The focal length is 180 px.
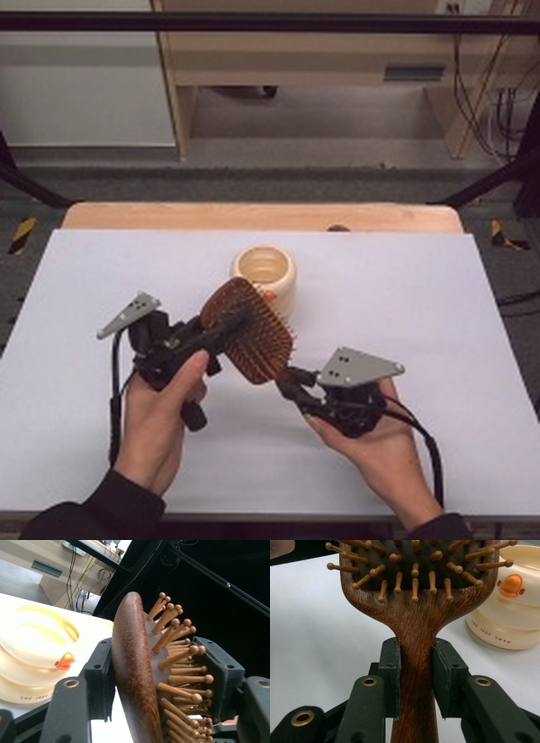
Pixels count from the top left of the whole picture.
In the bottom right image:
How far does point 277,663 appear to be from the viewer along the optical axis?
0.692 feet

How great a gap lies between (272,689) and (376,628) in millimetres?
142

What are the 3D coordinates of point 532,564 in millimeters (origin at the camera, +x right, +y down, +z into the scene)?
(153, -92, 225)

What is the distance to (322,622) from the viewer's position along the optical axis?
0.878ft

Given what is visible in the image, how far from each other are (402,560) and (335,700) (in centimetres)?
15.7

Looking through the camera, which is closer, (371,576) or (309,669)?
(371,576)

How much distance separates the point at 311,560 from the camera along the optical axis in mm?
428

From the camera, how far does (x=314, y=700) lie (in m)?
0.181

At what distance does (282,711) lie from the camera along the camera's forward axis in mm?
172

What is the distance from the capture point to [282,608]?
28.9 centimetres

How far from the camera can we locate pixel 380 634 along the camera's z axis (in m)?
0.254

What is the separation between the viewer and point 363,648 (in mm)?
234

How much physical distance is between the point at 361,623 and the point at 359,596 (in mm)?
191

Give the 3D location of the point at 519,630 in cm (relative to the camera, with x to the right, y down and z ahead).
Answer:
(13.2, -1.3, 21.6)

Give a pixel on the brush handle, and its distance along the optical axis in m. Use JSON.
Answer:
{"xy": [416, 663], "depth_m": 0.081}

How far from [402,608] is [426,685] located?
3.6 centimetres

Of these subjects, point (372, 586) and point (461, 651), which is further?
point (461, 651)
